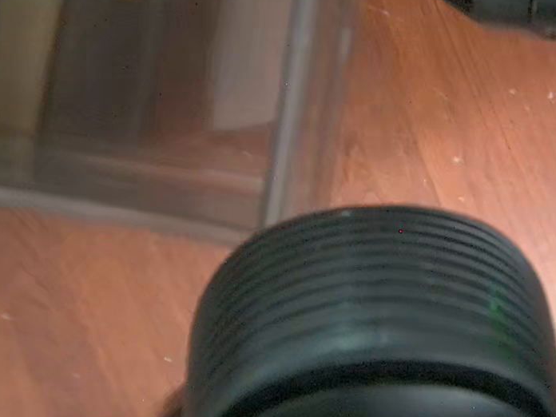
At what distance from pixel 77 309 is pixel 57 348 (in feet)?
0.076

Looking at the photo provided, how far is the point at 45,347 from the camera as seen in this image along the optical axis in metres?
0.323

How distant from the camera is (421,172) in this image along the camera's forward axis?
0.261 m

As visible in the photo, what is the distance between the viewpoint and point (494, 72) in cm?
24.7

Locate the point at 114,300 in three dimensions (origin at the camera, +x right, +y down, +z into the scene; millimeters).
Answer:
(-81, 44, 309)

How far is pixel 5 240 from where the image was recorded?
0.320 m

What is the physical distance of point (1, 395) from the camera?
0.333 metres

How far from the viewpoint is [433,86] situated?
0.255 metres

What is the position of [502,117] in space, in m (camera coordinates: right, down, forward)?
(0.112, -0.042, 0.249)

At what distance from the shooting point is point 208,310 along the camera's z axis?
3.55 inches

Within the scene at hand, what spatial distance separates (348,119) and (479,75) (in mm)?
69

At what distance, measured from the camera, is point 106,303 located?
310mm

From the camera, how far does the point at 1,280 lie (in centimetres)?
32.4

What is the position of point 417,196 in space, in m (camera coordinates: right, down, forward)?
(0.071, -0.005, 0.263)
